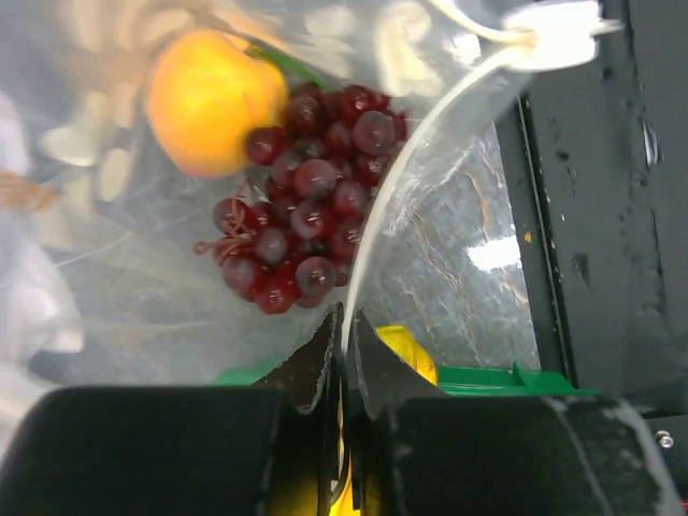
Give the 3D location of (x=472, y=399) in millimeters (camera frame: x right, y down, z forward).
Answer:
(10, 11, 34)

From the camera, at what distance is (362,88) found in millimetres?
233

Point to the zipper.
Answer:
[393,162]

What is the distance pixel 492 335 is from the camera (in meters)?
0.294

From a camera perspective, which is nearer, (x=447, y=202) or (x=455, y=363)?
(x=447, y=202)

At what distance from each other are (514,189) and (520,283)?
63mm

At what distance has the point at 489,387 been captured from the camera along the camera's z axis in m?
0.254

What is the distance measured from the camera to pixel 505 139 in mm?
265

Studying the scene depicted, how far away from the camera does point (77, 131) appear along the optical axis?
12.06 inches

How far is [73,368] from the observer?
1.172 ft

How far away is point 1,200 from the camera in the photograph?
315 mm

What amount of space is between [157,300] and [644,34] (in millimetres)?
368

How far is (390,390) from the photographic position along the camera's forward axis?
0.250 feet

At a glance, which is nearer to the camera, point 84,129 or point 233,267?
point 233,267

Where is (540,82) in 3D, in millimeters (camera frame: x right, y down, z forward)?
(115, -107, 253)

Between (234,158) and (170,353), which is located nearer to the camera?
(234,158)

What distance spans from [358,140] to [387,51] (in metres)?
0.070
